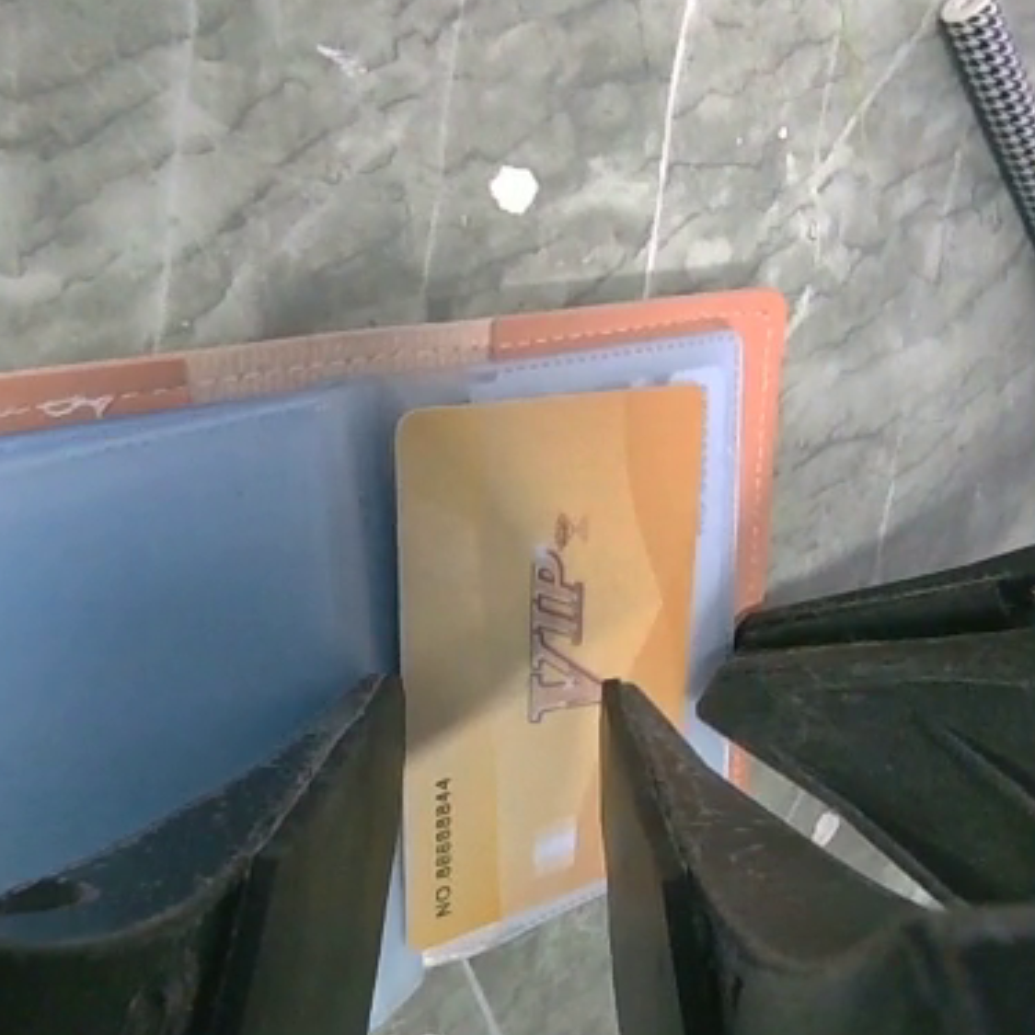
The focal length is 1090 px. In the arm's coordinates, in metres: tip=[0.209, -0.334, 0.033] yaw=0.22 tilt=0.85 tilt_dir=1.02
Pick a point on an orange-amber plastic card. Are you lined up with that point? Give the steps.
Orange-amber plastic card: at (542, 600)
Where the gripper would land if it went straight down: (484, 675)
Gap right in the image ≈ 0.009 m
Gap up in the image ≈ 0.010 m
Image right, in the arm's axes = (cos(yaw), sin(yaw)) = (cos(0.22), sin(0.22)) = (0.976, 0.218)
Image up, in the arm's axes = (-sin(yaw), cos(yaw)) = (-0.218, 0.976)
Move = gap right * image right + gap up * image up = 0.009 * (0.976, 0.218) + 0.010 * (-0.218, 0.976) = (0.007, 0.012) m
New position = tip + move = (0.209, -0.334) + (0.007, 0.012) = (0.216, -0.322) m
Length of the move = sqrt(0.007^2 + 0.012^2) = 0.014 m
Lined up (within 0.02 m)? 0.014 < 0.02, so yes
